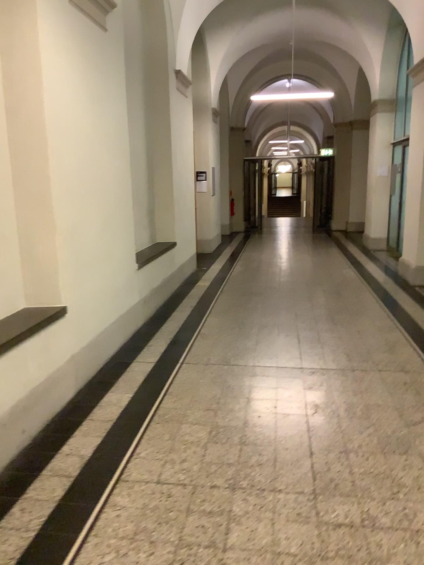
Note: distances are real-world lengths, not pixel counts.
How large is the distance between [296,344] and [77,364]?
6.64 ft

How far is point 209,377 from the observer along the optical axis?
12.3ft

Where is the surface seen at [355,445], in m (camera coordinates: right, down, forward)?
(0.84, 0.99, 2.73)

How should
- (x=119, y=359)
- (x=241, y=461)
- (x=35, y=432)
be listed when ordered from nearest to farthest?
(x=241, y=461)
(x=35, y=432)
(x=119, y=359)

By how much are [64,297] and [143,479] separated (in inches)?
55.1

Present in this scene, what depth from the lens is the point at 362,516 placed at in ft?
7.13

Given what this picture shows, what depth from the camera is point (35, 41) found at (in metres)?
2.93

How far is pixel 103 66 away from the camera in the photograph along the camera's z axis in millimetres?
4016

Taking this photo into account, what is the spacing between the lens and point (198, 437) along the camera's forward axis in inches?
113

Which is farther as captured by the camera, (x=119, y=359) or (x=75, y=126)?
(x=119, y=359)

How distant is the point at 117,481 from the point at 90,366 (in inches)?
59.7

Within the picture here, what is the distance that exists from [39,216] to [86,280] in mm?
709

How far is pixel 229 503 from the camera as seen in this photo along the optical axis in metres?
2.27

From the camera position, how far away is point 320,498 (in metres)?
2.29

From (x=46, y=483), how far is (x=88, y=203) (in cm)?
209

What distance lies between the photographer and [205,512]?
7.27 feet

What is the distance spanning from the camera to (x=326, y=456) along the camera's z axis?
2.63 meters

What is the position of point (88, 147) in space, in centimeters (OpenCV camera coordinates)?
(-96, -101, 369)

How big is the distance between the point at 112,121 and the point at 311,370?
2.81 m

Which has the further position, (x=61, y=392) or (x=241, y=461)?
(x=61, y=392)

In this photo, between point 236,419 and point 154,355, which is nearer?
point 236,419

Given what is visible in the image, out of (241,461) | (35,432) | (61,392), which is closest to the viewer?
(241,461)

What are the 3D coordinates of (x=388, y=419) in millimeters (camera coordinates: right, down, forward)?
(1140, 919, 3020)
